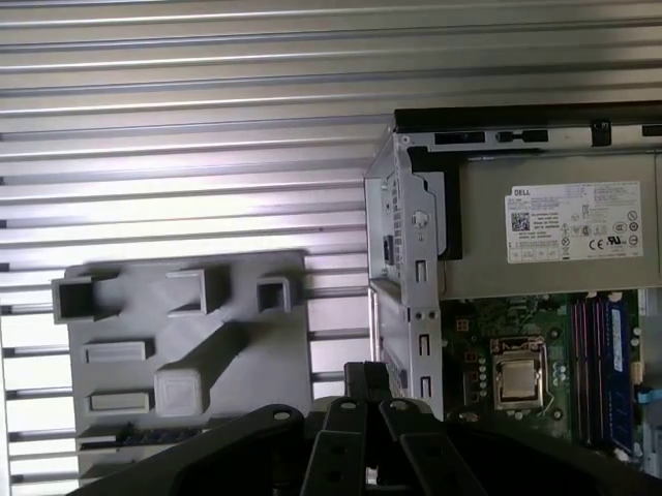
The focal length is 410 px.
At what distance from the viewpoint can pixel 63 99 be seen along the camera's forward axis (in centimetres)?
37.2

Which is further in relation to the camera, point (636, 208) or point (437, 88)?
point (437, 88)

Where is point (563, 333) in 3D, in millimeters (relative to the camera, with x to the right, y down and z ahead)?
(213, 74, 372)

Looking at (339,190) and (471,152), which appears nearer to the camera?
(471,152)

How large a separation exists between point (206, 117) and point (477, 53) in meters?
0.256

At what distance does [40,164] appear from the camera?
37.3 cm

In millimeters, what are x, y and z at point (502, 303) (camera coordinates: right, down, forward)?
(155, 46, 369)

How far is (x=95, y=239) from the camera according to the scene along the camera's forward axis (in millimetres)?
375

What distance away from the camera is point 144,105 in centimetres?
37.3

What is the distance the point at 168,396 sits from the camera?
23.5 cm

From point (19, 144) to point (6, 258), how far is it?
0.107 m

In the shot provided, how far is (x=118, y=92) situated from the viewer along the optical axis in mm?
372

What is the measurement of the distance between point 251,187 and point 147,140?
0.347 ft

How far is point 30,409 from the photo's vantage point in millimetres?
377

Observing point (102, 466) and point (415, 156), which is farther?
point (102, 466)

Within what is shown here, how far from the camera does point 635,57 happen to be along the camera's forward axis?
0.375m

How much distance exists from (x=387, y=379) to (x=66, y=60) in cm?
41.0

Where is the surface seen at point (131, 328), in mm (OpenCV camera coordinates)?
(-182, 69, 369)

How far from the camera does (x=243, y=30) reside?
372 mm

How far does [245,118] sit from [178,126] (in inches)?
2.45

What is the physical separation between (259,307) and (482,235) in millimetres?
191
